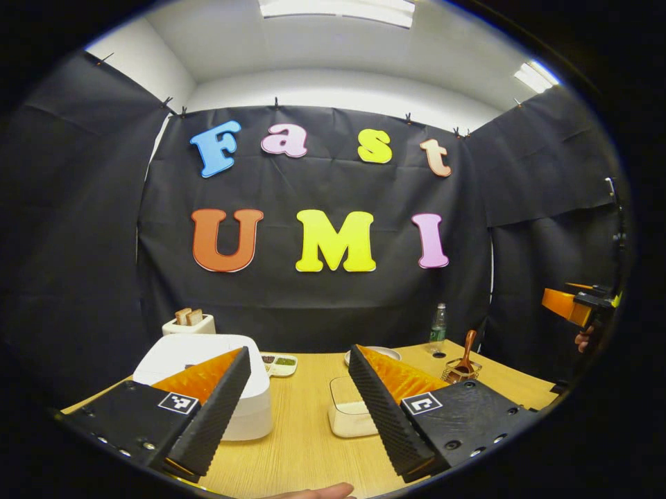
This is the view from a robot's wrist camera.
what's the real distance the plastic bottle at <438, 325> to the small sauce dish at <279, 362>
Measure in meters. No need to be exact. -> 0.58
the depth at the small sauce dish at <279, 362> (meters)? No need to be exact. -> 0.62
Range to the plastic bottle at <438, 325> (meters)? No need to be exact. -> 0.72
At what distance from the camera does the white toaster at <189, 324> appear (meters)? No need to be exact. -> 0.51
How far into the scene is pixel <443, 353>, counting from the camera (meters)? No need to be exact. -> 0.70
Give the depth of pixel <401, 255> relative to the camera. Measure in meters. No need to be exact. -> 0.98
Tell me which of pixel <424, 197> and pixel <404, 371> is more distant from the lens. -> pixel <424, 197>
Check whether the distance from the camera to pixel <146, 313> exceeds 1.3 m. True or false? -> false
